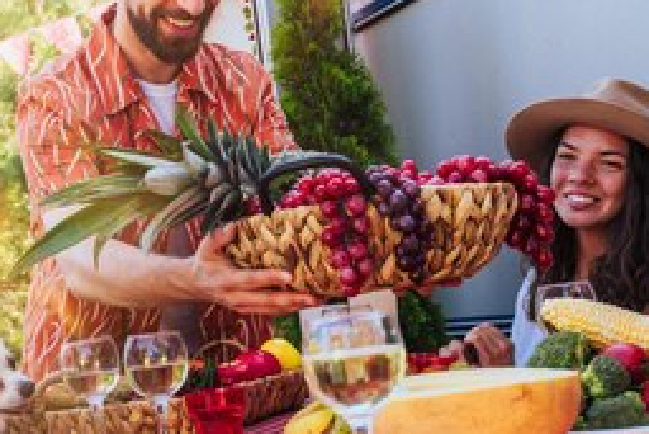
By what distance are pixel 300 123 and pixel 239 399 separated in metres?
3.59

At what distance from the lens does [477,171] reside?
6.30 feet

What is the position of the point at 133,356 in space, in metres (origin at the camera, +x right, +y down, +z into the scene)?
(-0.34, 0.25, 2.09)

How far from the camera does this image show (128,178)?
202cm

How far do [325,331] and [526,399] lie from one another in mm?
240

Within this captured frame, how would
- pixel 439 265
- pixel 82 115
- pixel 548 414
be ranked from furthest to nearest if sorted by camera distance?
1. pixel 82 115
2. pixel 439 265
3. pixel 548 414

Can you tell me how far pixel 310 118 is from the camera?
18.7 ft

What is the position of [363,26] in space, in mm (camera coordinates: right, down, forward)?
(195, -971, 6163)

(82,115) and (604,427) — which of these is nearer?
(604,427)

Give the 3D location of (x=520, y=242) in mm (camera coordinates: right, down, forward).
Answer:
(317, 42, 1977)

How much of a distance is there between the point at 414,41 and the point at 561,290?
3.54m

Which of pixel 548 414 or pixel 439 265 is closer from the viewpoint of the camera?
pixel 548 414

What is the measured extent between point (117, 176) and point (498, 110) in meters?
3.47

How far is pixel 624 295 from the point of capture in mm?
3440

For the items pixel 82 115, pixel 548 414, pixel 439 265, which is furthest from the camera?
pixel 82 115

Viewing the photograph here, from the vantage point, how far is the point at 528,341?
11.1ft

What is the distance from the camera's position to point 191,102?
3.29 metres

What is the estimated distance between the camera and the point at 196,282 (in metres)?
2.01

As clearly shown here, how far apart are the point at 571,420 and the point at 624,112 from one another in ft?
6.91

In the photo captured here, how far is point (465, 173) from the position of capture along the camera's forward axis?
6.29 feet

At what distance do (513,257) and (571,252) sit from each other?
1.49 metres

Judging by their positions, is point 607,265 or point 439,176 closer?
point 439,176

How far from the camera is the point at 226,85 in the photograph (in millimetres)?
3365
